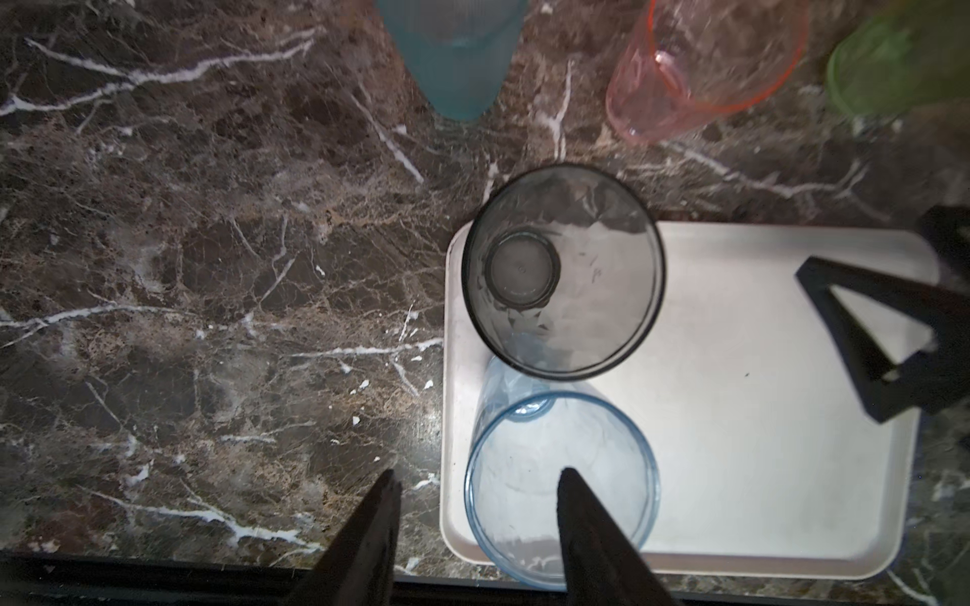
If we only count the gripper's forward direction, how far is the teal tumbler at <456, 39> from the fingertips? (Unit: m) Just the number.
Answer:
0.131
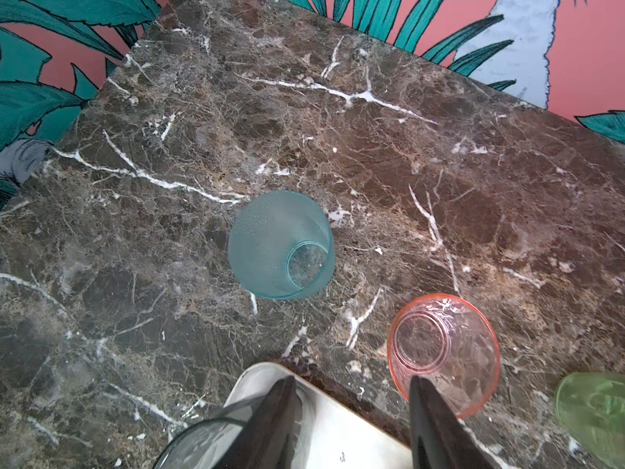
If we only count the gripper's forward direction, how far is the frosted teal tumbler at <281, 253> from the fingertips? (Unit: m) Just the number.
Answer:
0.112
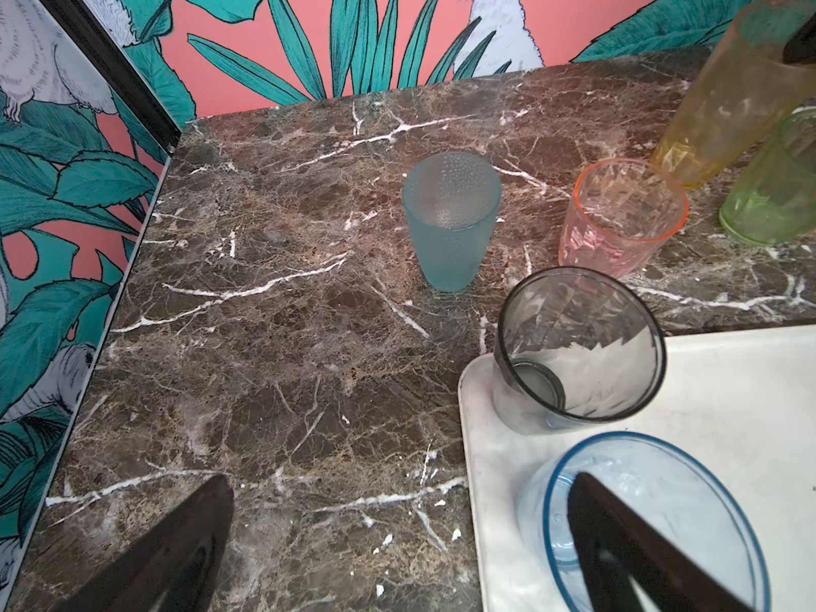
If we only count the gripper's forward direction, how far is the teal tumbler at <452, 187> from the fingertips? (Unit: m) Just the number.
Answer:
0.225
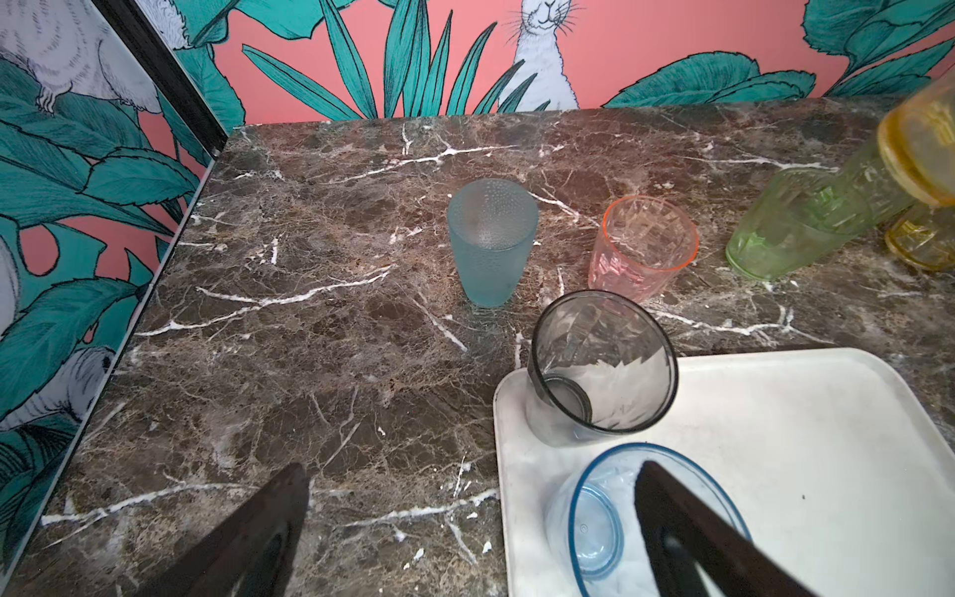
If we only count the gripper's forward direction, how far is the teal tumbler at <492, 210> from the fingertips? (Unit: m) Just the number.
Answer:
0.230
